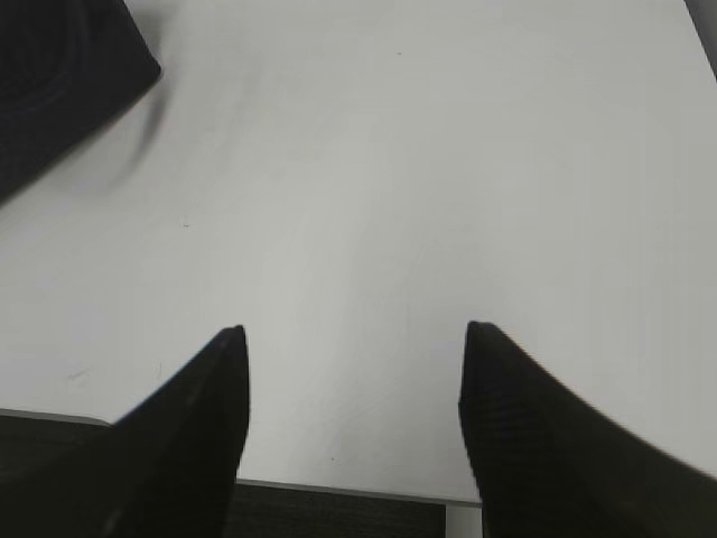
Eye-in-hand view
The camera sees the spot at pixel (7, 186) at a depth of 41.6 centimetres.
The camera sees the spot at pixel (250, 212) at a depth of 42.6 centimetres.
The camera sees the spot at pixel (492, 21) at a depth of 56.1 centimetres.
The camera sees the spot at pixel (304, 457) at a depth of 32.9 centimetres.
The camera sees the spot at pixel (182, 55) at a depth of 52.2 centimetres.
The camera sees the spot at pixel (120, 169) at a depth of 44.6 centimetres.
